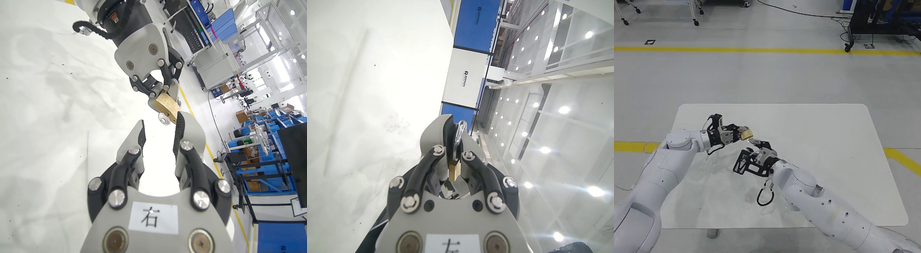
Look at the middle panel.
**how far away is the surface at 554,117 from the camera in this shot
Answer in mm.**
7738 millimetres

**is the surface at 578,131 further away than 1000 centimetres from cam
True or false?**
false

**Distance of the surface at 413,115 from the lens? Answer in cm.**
34.3 centimetres

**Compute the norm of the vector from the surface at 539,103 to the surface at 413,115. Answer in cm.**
1123.5 centimetres

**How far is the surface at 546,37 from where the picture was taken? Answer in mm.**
7823 millimetres

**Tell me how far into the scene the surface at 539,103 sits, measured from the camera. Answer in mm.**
9049 millimetres

